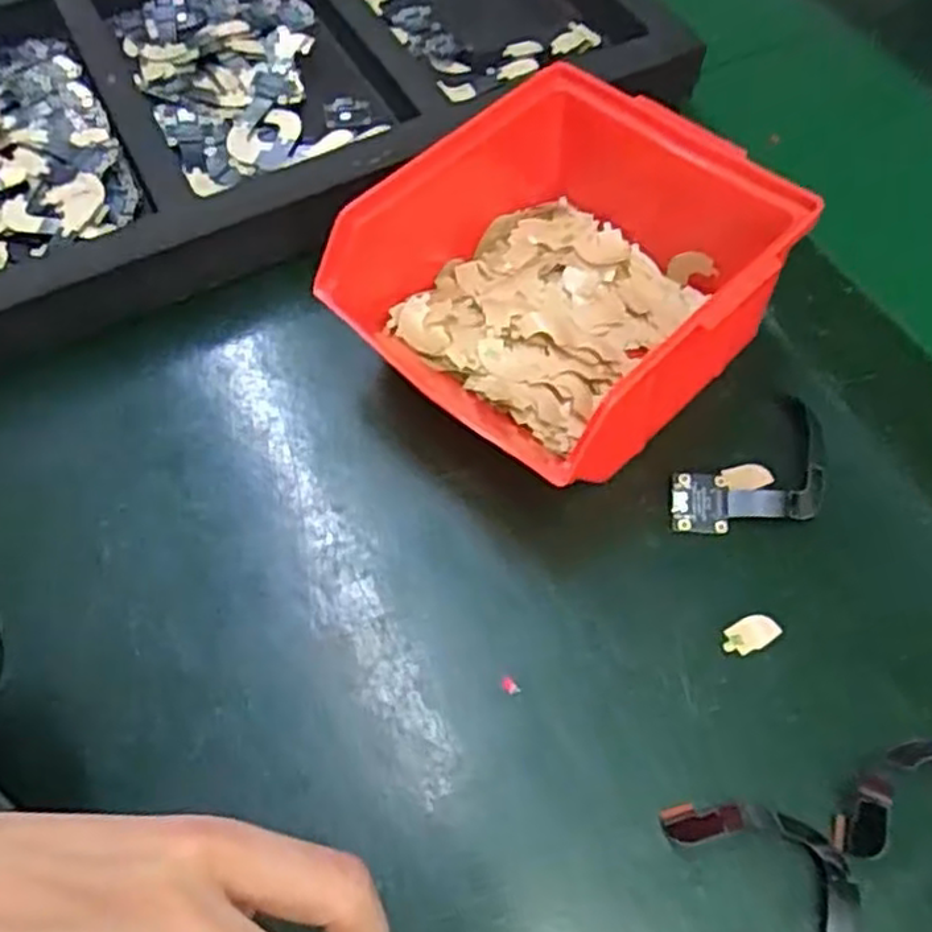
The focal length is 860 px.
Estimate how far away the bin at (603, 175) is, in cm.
30.9
